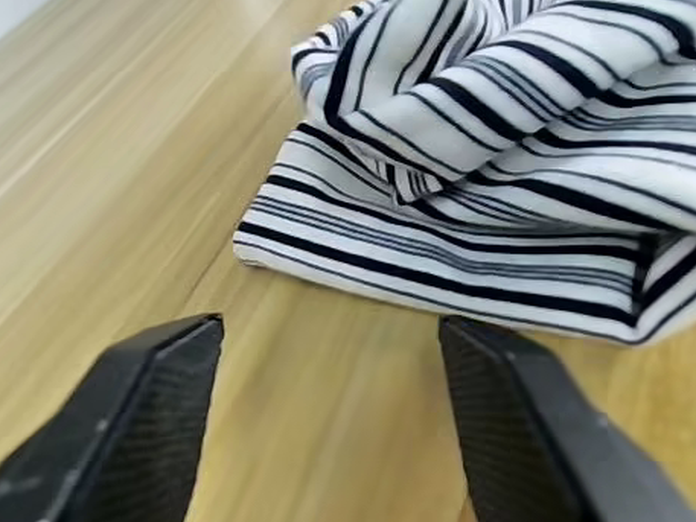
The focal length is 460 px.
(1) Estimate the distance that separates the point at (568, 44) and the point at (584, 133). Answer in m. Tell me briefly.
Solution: The point at (568, 44) and the point at (584, 133) sit about 0.021 m from each other.
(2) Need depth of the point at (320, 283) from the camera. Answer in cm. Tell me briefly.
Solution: The point at (320, 283) is at a depth of 15.0 cm.
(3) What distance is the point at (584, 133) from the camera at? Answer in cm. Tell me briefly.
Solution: The distance between the lens and the point at (584, 133) is 11.8 cm.
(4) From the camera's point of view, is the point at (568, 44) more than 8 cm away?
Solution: Yes.
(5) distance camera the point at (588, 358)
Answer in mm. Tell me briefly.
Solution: The point at (588, 358) is at a depth of 110 mm.
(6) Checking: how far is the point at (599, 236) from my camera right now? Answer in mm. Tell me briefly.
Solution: Looking through the camera, the point at (599, 236) is about 119 mm away.
